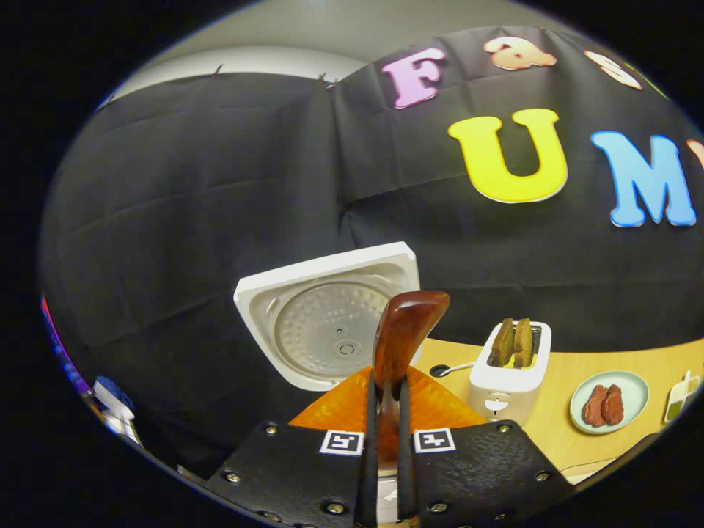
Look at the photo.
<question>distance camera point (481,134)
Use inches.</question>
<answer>20.7</answer>
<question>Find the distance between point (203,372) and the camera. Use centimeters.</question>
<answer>73.1</answer>
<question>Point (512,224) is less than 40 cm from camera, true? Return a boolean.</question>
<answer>false</answer>
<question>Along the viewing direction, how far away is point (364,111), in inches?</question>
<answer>32.3</answer>
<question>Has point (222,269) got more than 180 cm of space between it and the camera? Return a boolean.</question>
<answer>false</answer>
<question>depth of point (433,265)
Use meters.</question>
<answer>0.779</answer>
